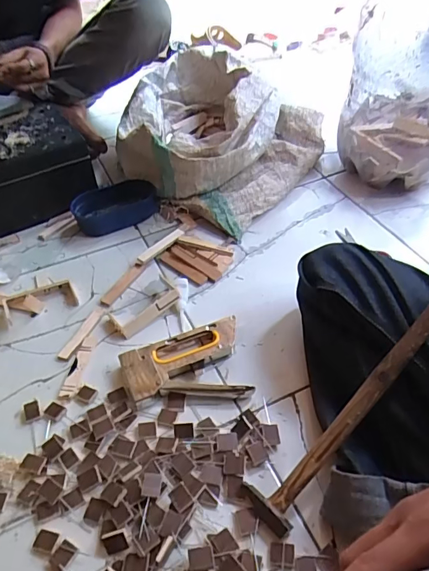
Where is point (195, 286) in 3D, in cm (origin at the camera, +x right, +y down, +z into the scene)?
(-3.0, 0.2, 71.5)

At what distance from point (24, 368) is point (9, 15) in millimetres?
827

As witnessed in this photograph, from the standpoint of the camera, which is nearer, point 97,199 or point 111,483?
point 111,483

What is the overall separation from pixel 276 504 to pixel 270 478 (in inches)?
1.83

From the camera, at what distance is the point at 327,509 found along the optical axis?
457 mm

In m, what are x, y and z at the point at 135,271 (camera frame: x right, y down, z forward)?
(-0.131, -0.023, 0.739)

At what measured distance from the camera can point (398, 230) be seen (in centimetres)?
81.5

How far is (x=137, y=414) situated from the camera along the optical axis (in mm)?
556

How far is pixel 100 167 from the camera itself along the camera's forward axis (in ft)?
3.27

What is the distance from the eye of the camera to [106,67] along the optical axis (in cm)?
93.6

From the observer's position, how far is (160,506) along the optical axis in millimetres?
484

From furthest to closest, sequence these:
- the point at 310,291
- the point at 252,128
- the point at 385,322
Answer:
the point at 252,128
the point at 310,291
the point at 385,322

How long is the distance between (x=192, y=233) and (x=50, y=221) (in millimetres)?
272

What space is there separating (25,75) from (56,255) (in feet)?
1.09

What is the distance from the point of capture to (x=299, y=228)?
0.81 metres

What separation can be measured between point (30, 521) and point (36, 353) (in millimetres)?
231

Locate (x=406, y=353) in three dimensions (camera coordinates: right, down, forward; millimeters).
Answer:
(202, 71, 469)

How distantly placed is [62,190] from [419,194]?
667mm

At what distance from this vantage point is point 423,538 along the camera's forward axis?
0.26m

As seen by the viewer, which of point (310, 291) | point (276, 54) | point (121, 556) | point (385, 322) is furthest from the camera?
point (276, 54)

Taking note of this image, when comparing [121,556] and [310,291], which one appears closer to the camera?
[121,556]

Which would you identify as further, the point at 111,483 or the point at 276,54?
the point at 276,54

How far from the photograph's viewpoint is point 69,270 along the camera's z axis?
0.74 meters
